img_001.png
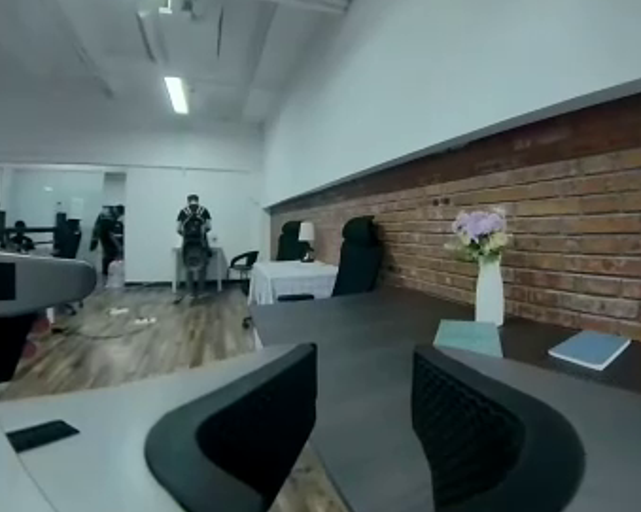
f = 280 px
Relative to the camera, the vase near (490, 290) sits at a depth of 81 centimeters.
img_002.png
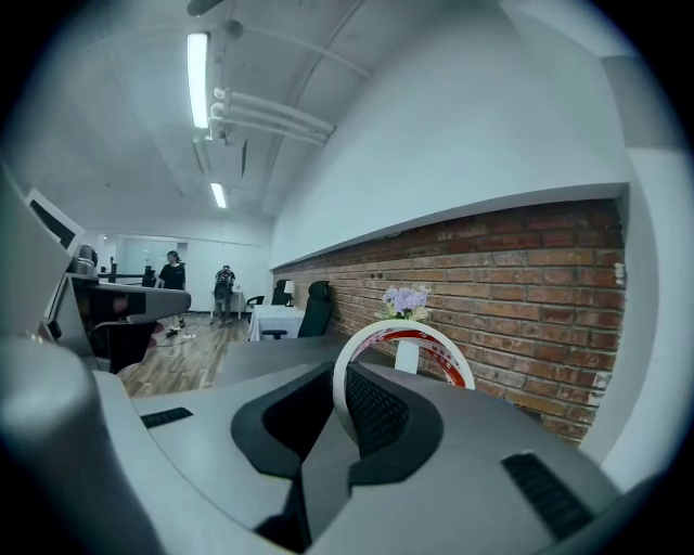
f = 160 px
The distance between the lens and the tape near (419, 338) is 12 centimeters.
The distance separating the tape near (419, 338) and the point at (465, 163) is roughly 64 centimeters.
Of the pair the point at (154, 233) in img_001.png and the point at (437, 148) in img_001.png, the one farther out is the point at (154, 233) in img_001.png.
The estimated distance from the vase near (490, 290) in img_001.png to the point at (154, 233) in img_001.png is 494 centimeters.
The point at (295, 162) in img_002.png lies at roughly 225 centimeters from the camera.
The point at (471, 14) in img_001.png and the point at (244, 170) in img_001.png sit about 461 centimeters from each other.
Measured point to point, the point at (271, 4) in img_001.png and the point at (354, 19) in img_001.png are 106 centimeters apart.
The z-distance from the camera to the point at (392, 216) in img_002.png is 71 centimeters.
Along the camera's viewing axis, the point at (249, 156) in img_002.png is 208 centimeters out.
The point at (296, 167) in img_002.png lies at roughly 239 centimeters from the camera.
